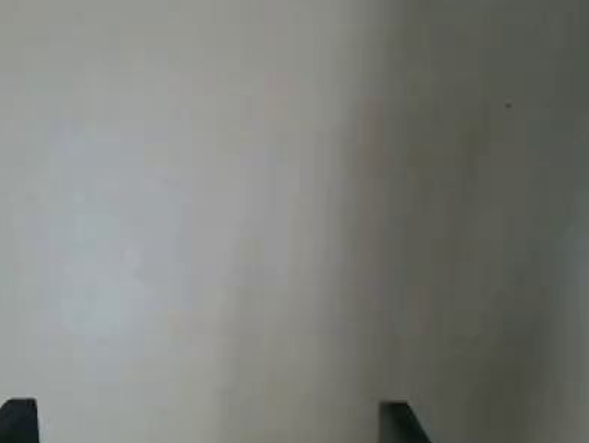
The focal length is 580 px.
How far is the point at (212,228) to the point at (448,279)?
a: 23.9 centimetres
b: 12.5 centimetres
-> a
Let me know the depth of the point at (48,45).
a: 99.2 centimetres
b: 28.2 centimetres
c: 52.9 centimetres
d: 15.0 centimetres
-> c
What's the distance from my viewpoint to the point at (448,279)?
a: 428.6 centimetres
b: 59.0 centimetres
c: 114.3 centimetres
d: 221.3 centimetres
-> b
